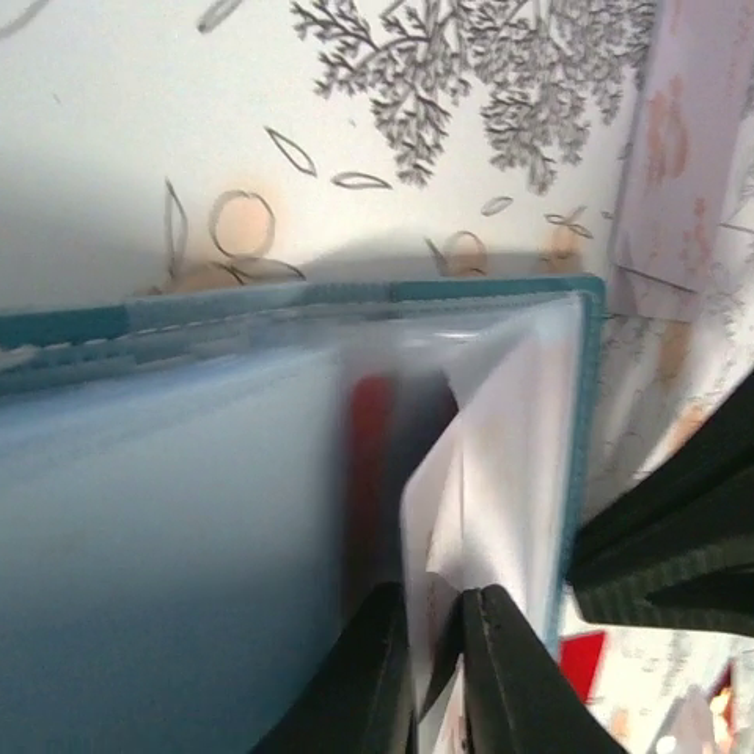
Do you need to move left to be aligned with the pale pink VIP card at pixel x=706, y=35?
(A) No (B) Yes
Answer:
A
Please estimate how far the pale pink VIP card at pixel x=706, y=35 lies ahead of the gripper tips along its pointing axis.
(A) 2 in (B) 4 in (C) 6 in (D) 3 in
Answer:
B
